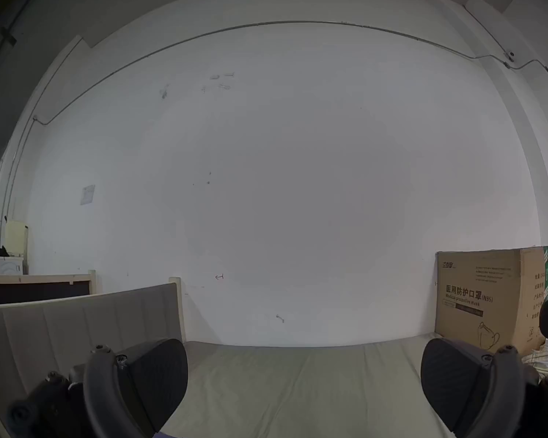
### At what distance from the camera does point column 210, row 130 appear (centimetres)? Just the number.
128.8

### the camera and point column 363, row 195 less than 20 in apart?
No

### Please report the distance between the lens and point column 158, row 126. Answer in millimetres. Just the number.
1386

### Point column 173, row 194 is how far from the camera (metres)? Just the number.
1.240

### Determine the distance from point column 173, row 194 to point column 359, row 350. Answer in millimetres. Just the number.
1390

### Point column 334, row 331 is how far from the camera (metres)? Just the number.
0.952

